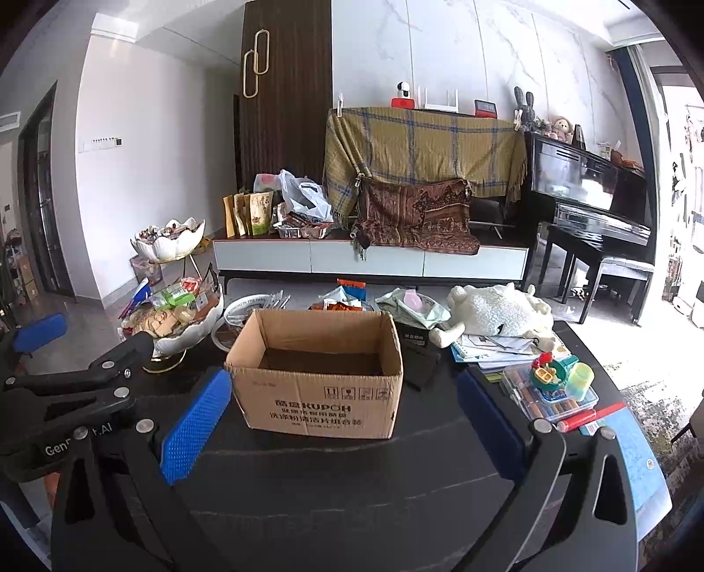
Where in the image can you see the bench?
(352, 484)

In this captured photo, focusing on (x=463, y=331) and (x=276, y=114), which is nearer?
(x=463, y=331)

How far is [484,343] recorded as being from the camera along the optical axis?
529mm

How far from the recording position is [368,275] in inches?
61.39

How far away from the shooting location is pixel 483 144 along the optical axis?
1.320 metres

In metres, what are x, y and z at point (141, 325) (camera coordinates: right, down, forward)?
(-0.409, 0.080, 0.428)

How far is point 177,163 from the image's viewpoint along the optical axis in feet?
7.718

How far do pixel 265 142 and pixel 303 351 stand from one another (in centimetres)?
172.3

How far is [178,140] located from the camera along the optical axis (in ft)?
7.425

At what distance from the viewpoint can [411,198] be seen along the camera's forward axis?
1.539 m

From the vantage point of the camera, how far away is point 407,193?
1.526 meters

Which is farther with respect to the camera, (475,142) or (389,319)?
(475,142)

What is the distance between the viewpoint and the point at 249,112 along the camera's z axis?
5.122ft

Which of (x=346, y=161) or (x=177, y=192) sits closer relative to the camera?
(x=346, y=161)

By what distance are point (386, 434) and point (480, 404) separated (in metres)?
0.335

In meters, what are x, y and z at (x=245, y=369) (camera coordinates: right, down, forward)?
(-0.127, 0.107, 0.319)

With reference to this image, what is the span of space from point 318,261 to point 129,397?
58.66 inches

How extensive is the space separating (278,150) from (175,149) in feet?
5.254
